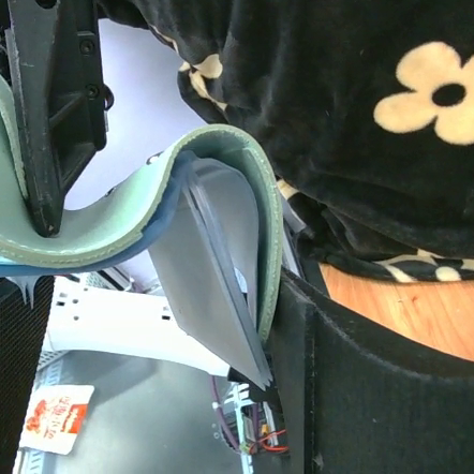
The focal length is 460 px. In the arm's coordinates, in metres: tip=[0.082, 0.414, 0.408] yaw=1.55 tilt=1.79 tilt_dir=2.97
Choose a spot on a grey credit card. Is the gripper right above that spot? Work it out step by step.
Grey credit card: at (209, 248)
Going straight down, the gripper lands at: (157, 274)
Error right in the picture ≈ 0.025 m
Error up in the picture ≈ -0.016 m (as if seen from straight overhead; perspective puts the point's pixel above the landing spot)
Picture right, in the arm's axes = (cos(yaw), sin(yaw)) = (cos(1.55), sin(1.55)) = (0.021, 1.000)
Picture up, in the arm's axes = (-sin(yaw), cos(yaw)) = (-1.000, 0.021)
Move = error right · picture right + error up · picture up = 0.025 · (0.021, 1.000) + (-0.016) · (-1.000, 0.021) = (0.017, 0.025) m
Goal = tip + move = (0.082, 0.414) + (0.017, 0.025) = (0.099, 0.439) m
Distance to move = √(0.017² + 0.025²) = 0.030 m
Lined up (within 0.02 m)? 0.030 ≥ 0.02, so no
